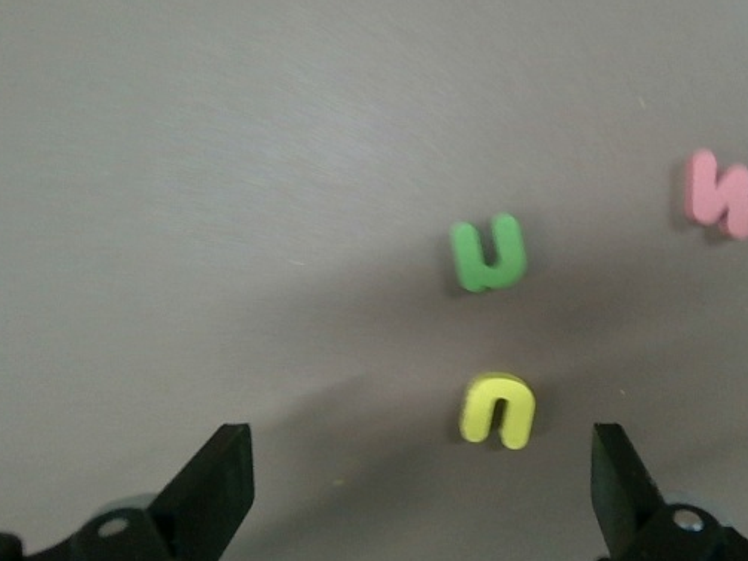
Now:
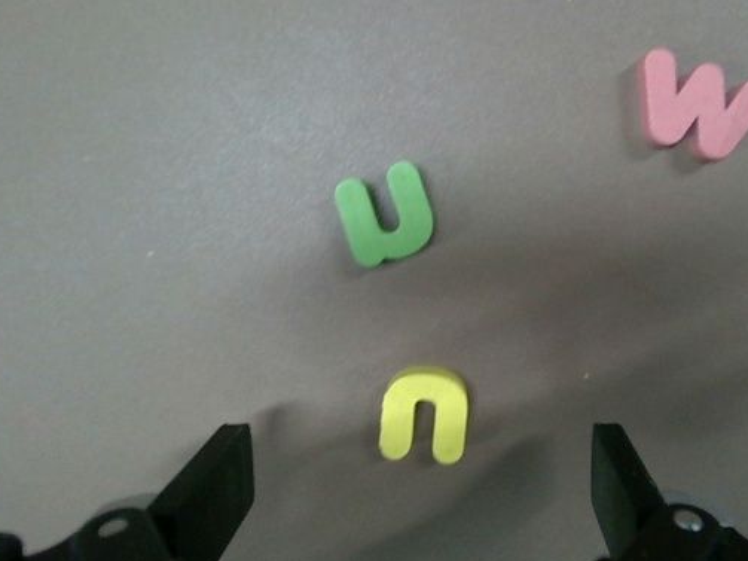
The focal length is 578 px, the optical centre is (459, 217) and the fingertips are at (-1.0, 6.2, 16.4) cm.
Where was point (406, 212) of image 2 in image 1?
[505, 252]
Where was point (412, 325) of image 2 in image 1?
[500, 340]
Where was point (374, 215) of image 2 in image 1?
[479, 252]
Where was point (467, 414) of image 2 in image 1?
[533, 413]
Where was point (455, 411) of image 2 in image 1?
[524, 409]
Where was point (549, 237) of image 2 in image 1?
[608, 283]
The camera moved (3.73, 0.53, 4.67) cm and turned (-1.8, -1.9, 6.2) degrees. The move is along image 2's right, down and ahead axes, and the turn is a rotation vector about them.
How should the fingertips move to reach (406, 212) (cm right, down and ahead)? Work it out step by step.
Match in image 1: (505, 252)
Lens distortion: small
Without the rotation = (505, 252) rotated by (1.8, 1.9, -6.2) degrees = (527, 228)
Shift in x = 527 - 406 = 121 px
Pixels from centre = 527 - 459 = 68 px
Depth = (focal length · move right - pixels from centre · move ahead) / shift = (578 · 3.73 - 68 · 4.67) / 121 = (2155.94 - 317.56) / 121 = 1838.38 / 121 = 15.2 cm
Right of the camera = (x - centre x) · depth / focal length = (406 - 459) · 15.2 / 578 = -1.4 cm
Down from the camera = (y - centre y) · depth / focal length = (212 - 217) · 15.2 / 578 = -0.1 cm
From the fingertips = (right, down, depth) - fingertips = (-1.4, -0.1, 15.2) - (-1.0, 6.2, 16.4) = (-0.4, -6.3, -1.2) cm
Is that point where the fingertips would close? no
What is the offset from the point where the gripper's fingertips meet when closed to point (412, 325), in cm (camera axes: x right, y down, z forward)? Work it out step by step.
Match in image 1: (500, 340)
Lens distortion: small
Without the rotation = (500, 340) rotated by (1.8, 1.9, -6.2) degrees = (531, 315)
Shift in x = 531 - 412 = 119 px
Pixels from centre = 531 - 459 = 72 px
Depth = (focal length · move right - pixels from centre · move ahead) / shift = (578 · 3.73 - 72 · 4.67) / 119 = (2155.94 - 336.24) / 119 = 1819.7 / 119 = 15.3 cm
Right of the camera = (x - centre x) · depth / focal length = (412 - 459) · 15.3 / 578 = -1.2 cm
Down from the camera = (y - centre y) · depth / focal length = (325 - 217) · 15.3 / 578 = 2.9 cm
From the fingertips = (right, down, depth) - fingertips = (-1.2, 2.9, 15.3) - (-1.0, 6.2, 16.4) = (-0.2, -3.3, -1.1) cm
Is that point where the fingertips would close? no
